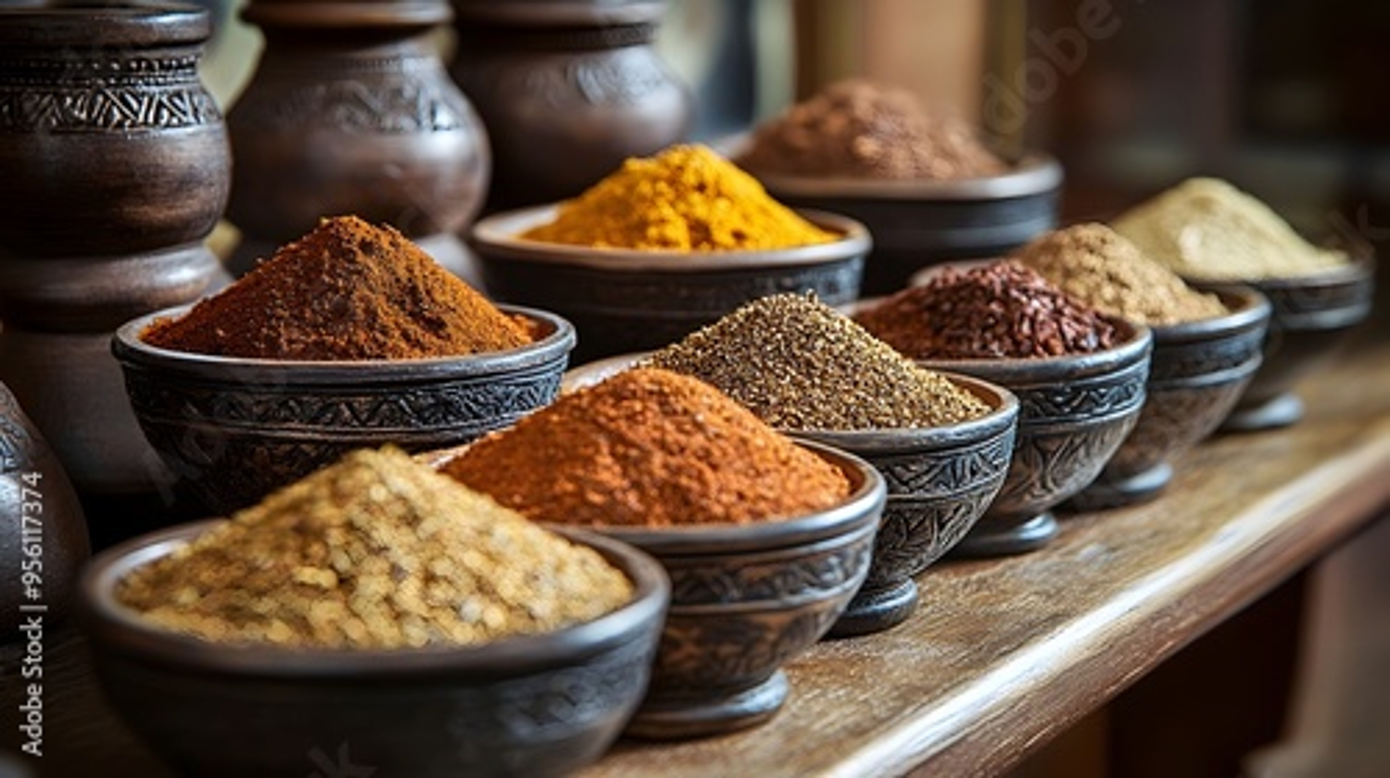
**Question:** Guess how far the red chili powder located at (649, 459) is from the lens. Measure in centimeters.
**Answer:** 82.7 centimeters

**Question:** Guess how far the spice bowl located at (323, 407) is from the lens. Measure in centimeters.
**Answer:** 88.0 centimeters

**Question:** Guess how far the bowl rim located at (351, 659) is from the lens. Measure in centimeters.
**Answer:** 71.6 centimeters

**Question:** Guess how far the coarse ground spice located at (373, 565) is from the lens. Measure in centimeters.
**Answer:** 76.3 centimeters

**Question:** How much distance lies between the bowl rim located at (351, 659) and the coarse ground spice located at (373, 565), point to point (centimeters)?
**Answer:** 5.0 centimeters

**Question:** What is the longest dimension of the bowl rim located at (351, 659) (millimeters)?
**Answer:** 129 millimeters

